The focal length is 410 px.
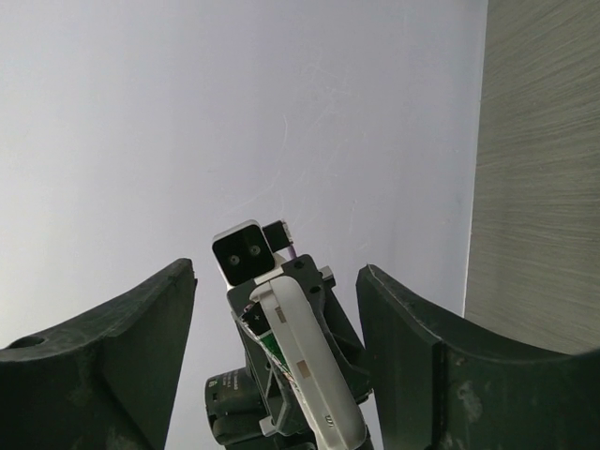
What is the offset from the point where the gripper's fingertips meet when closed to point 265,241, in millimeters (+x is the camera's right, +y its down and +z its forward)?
(-18, -5, 166)

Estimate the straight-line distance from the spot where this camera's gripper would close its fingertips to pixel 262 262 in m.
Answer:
0.17

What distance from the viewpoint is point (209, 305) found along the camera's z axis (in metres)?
0.68

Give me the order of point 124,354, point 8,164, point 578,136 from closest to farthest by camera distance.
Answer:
point 124,354, point 578,136, point 8,164

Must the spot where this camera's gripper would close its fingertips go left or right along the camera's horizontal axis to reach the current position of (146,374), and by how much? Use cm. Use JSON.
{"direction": "left", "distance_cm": 2.7}

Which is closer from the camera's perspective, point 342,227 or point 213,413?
point 213,413

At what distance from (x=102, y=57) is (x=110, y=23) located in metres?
0.06

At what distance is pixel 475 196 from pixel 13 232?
737mm

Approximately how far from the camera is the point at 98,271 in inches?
25.79

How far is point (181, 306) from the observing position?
0.407ft

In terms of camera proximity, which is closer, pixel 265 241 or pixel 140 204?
pixel 265 241

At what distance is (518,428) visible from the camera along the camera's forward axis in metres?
0.05

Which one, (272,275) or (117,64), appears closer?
(272,275)

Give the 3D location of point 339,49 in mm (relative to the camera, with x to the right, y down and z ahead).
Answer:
(67, -297, 686)

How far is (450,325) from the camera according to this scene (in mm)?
89

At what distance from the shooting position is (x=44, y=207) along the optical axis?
2.100 feet

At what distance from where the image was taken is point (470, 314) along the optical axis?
62.6 cm

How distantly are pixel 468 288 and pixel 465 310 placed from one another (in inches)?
1.47

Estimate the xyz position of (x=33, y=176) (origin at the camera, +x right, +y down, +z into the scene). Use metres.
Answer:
(-0.433, -0.078, 0.636)

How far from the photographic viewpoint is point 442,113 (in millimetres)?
711

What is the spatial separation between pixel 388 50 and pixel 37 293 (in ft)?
2.34

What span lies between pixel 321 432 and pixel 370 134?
24.99 inches

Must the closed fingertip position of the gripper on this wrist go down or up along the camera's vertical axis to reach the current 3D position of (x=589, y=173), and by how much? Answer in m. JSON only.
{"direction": "up", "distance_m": 0.070}

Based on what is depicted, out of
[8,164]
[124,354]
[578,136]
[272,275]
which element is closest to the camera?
[124,354]

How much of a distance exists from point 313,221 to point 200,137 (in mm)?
236

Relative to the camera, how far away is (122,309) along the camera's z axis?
3.69 inches

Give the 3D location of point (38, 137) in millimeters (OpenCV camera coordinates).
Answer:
(-423, -142, 635)
